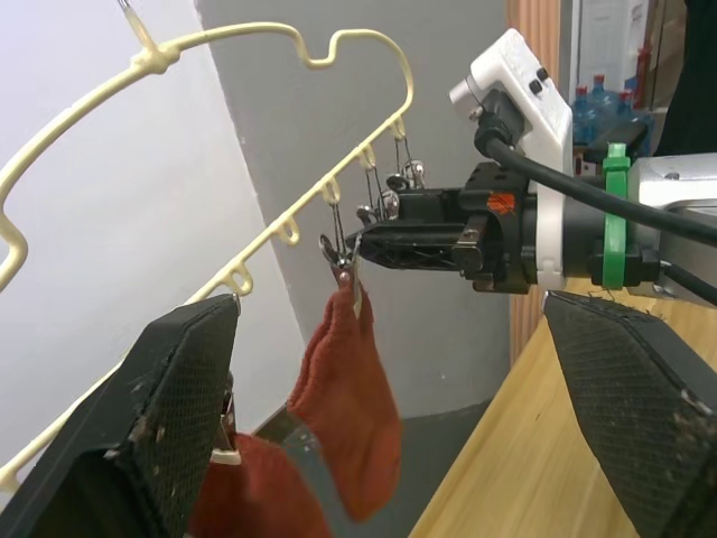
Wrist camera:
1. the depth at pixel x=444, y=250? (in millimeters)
roughly 212 millimeters
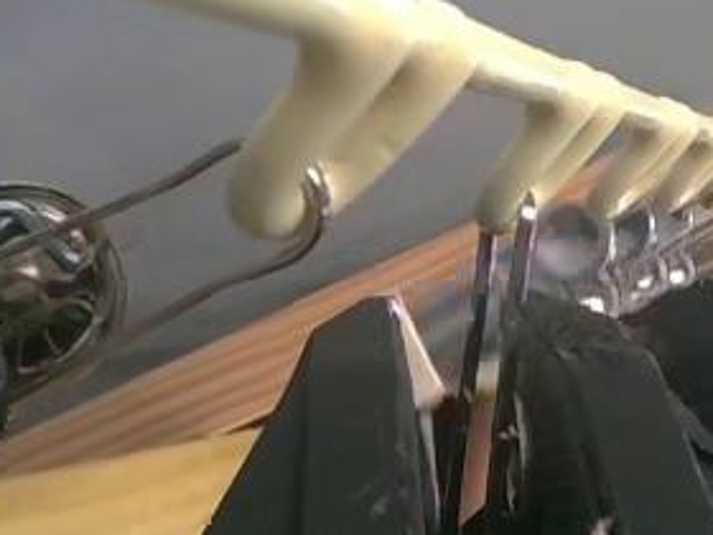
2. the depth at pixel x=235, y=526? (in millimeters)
roughly 68 millimeters
